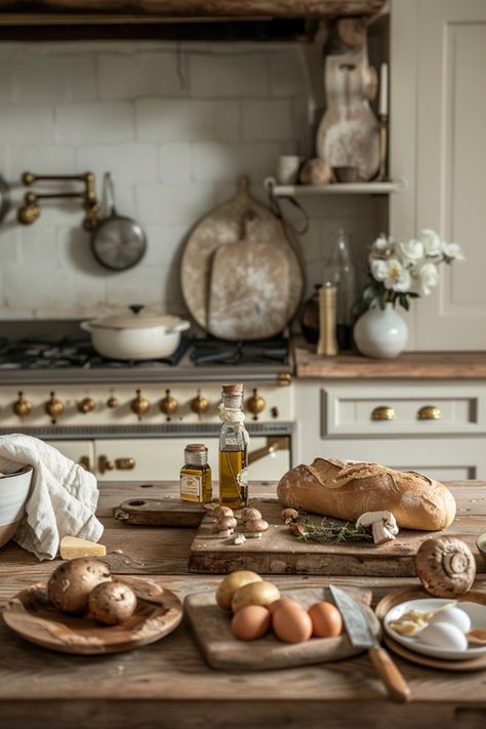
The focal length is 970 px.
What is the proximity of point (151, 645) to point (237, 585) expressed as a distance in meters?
0.15

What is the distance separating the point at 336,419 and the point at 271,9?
1393 millimetres

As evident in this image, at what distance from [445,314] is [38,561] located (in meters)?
2.21

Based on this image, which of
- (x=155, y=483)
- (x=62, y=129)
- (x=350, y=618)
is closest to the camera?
(x=350, y=618)

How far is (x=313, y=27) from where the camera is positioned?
3602mm

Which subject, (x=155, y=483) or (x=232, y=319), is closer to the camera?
(x=155, y=483)

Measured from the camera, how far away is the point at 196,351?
3.51 m

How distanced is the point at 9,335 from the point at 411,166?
5.65 feet

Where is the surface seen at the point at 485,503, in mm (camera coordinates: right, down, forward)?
(489, 281, 1948)

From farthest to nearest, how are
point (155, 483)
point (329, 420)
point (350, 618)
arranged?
point (329, 420)
point (155, 483)
point (350, 618)

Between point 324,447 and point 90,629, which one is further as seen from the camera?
point 324,447

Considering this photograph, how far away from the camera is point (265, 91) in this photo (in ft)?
12.5

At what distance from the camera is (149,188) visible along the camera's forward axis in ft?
12.7

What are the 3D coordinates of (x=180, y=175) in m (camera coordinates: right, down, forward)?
(-0.25, -0.76, 3.88)

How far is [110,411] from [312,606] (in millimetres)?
1991

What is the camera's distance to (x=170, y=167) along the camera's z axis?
3.88m

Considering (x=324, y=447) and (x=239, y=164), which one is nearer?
(x=324, y=447)

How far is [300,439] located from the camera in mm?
3281

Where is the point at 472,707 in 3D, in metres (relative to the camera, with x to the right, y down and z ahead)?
(0.28, 0.42, 1.19)

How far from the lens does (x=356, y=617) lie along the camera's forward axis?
137cm

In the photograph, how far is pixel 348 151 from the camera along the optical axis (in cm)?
360

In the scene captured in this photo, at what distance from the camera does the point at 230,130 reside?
3852mm

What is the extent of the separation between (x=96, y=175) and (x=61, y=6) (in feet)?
2.52
